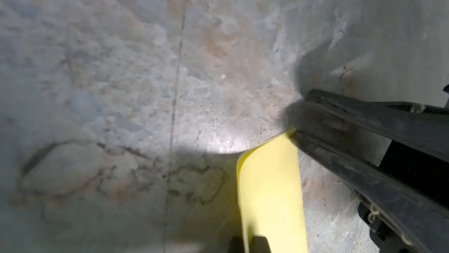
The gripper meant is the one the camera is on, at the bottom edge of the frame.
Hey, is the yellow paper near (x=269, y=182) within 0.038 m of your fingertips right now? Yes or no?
yes
